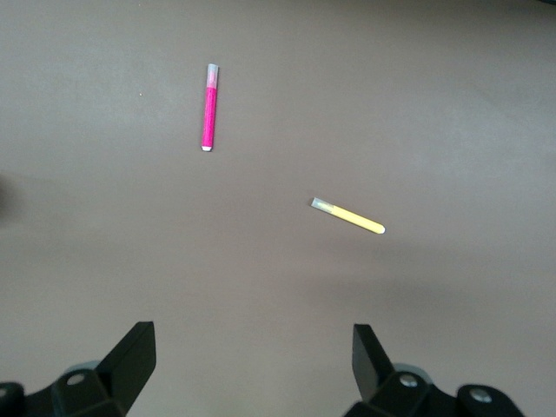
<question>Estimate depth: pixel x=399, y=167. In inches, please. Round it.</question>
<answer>22 inches.</answer>
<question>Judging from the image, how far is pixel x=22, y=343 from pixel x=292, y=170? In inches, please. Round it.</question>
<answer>22 inches.</answer>
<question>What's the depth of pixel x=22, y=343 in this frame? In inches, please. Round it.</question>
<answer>23 inches.</answer>
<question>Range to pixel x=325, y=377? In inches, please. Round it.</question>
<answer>25 inches.</answer>
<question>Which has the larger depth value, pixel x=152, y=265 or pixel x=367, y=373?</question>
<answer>Pixel x=152, y=265.</answer>
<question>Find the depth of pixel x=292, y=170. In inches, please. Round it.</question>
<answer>22 inches.</answer>
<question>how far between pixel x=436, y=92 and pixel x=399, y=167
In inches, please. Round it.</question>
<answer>5 inches.</answer>
